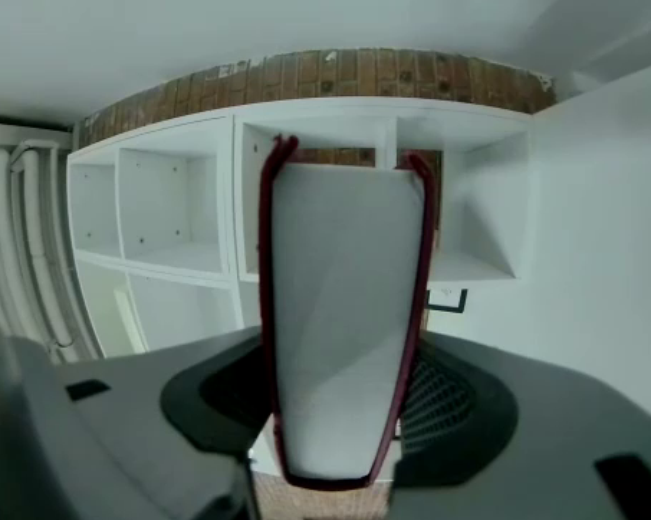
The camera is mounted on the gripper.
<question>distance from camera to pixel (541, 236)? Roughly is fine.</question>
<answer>10 inches.</answer>
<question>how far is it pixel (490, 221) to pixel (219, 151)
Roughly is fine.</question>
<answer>22 inches.</answer>
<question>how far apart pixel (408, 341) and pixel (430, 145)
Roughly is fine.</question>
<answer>20 inches.</answer>
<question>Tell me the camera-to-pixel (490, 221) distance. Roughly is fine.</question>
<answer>15 inches.</answer>
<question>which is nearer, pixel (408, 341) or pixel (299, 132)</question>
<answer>Pixel (408, 341).</answer>
